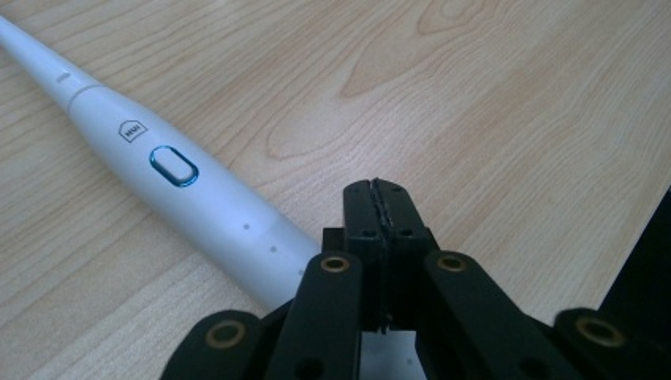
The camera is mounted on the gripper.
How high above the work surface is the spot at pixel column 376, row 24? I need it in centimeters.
0.0 centimetres
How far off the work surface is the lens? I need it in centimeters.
11.9 centimetres
